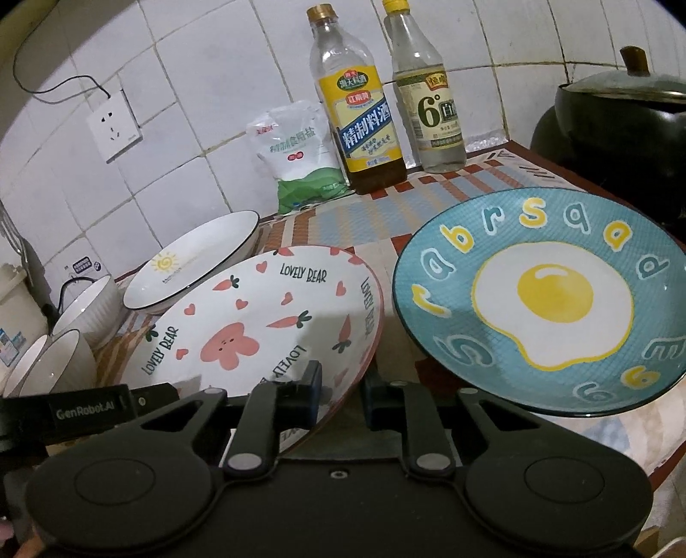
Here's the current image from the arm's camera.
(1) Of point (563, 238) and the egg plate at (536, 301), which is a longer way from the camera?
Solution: Point (563, 238).
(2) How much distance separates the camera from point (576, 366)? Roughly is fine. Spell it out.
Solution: Twelve centimetres.
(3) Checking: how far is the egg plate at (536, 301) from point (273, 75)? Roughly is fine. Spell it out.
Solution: Forty-one centimetres.
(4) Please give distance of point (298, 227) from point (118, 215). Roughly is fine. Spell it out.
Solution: Thirty-five centimetres.
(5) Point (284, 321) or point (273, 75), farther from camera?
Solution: Point (273, 75).
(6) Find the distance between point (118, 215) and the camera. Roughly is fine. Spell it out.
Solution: Forty-five centimetres.
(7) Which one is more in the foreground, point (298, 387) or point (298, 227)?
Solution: Point (298, 387).
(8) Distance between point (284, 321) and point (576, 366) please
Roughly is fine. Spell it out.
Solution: Nineteen centimetres.
